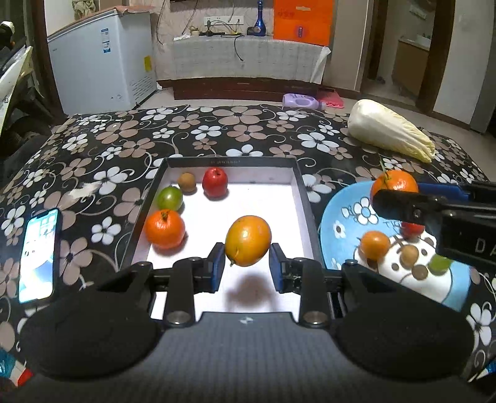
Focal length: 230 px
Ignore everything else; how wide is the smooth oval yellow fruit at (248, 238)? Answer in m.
0.030 metres
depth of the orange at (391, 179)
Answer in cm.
14.4 centimetres
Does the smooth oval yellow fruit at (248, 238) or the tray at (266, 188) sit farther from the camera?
the tray
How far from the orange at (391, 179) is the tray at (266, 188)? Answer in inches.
7.3 inches
